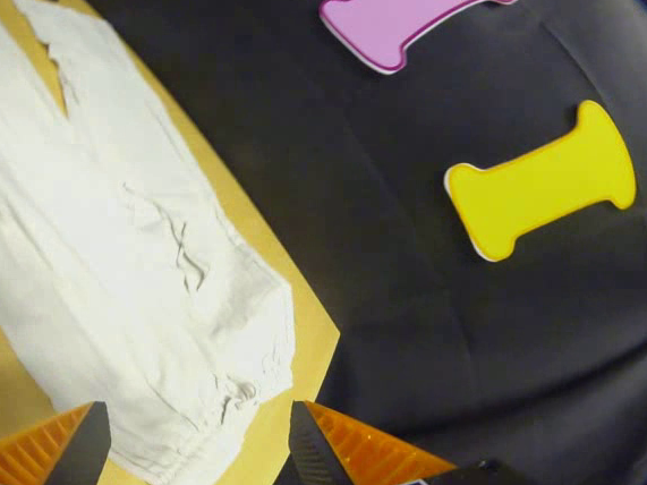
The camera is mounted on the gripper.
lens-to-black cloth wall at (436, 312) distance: 0.61 metres
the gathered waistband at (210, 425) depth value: 0.26 metres
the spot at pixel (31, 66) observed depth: 0.31 metres
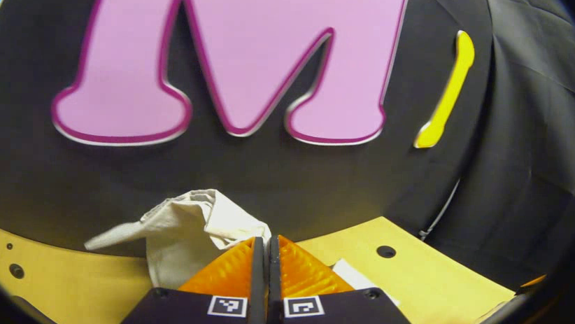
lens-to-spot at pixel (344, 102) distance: 0.23 metres
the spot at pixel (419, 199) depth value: 0.62 metres
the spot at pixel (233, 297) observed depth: 0.08 metres
